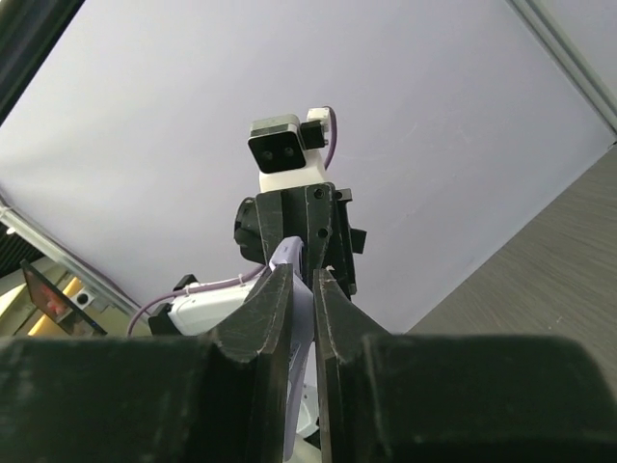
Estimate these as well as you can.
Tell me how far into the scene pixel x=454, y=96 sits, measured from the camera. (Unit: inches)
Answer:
The camera is 30.0 in from pixel x=454, y=96.
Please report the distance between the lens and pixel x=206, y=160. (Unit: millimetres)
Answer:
About 790 mm from the camera.
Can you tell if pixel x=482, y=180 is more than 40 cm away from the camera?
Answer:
Yes
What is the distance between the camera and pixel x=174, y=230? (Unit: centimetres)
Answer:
Roughly 83.6 cm.
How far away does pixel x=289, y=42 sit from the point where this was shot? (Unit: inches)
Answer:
I'd estimate 28.6 in.
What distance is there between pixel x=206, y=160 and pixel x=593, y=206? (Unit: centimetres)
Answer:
Somewhere around 73.2 cm.
